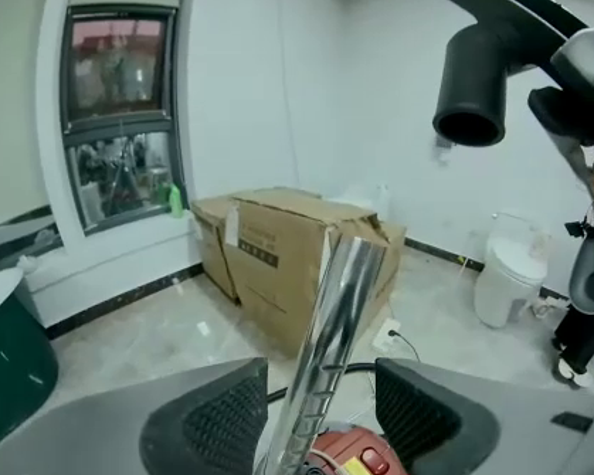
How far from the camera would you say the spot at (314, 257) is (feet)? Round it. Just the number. 2
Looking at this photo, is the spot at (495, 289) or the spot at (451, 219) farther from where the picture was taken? spot at (451, 219)
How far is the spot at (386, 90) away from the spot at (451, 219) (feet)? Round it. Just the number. 4
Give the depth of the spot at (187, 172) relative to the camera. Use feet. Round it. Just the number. 5
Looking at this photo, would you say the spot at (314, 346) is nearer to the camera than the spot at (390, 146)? yes
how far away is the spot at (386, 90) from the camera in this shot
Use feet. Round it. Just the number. 5
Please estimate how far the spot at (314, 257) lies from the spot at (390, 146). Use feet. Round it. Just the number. 5
